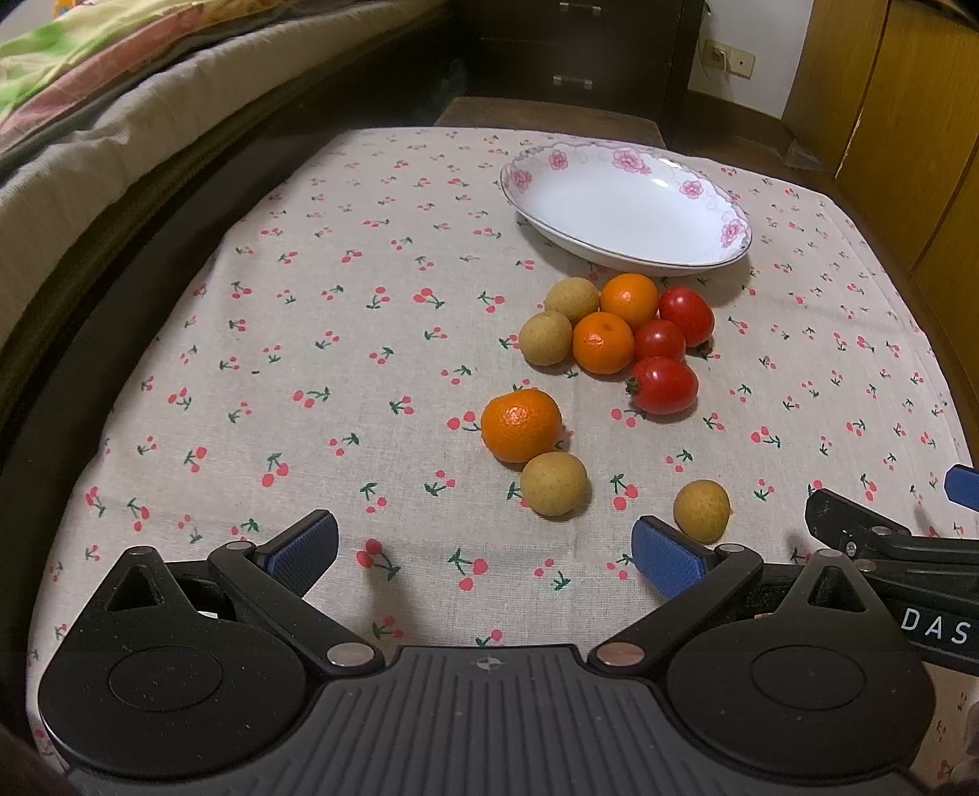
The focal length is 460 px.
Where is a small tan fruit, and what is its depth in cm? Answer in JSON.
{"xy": [545, 335], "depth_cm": 22.6}
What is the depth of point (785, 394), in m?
0.237
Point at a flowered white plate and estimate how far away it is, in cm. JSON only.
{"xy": [627, 208], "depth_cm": 33.1}
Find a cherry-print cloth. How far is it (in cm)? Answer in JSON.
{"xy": [331, 363], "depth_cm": 23.9}
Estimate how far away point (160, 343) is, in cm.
23.9
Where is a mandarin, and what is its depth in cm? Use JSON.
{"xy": [521, 427], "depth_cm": 18.9}
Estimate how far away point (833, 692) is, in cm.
4.1
